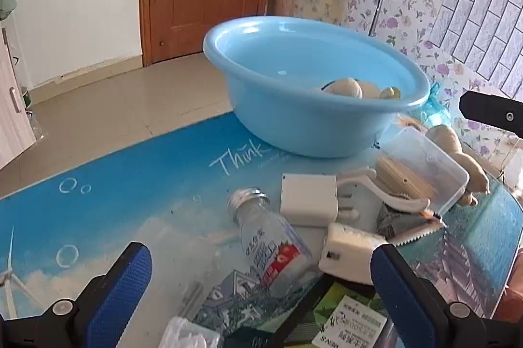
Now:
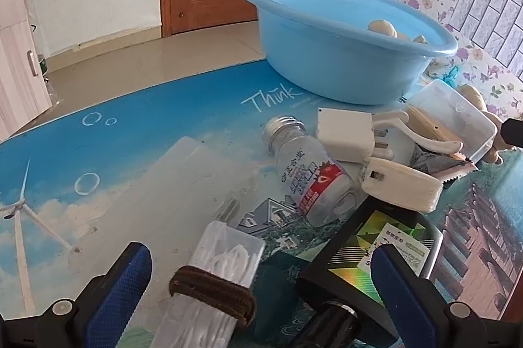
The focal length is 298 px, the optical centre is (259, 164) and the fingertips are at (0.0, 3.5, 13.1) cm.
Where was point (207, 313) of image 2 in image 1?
out of view
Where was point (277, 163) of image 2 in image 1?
[242, 235]
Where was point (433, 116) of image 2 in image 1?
[404, 165]
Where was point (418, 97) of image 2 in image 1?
[390, 144]
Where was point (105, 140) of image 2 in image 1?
[82, 210]
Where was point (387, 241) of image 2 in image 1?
[344, 312]
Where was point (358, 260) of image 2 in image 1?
[313, 336]
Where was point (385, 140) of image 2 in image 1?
[350, 201]
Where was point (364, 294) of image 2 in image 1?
out of view
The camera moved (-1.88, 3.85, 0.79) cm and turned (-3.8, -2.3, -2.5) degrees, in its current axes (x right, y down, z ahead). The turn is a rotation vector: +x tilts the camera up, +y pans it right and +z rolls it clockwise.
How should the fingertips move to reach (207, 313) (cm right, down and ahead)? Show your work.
Same point in image 1: out of view, so can't triangulate
Depth ≈ 9.4 cm
Right of the camera ≈ -1.8 cm
Down from the camera ≈ 5.2 cm
Offset = (right, down, depth) − fingertips = (-1.8, 5.2, 9.4) − (0.0, 3.5, 13.1) = (-1.8, 1.7, -3.7) cm
Is that point where the fingertips would close? maybe
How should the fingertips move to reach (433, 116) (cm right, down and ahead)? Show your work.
Same point in image 1: (404, 165)
Lens distortion: too large to triangulate
Depth ≈ 25.6 cm
Right of the camera ≈ 17.2 cm
Down from the camera ≈ -4.7 cm
Offset = (right, down, depth) − fingertips = (17.2, -4.7, 25.6) − (0.0, 3.5, 13.1) = (17.2, -8.2, 12.5) cm
Is that point where the fingertips would close? no
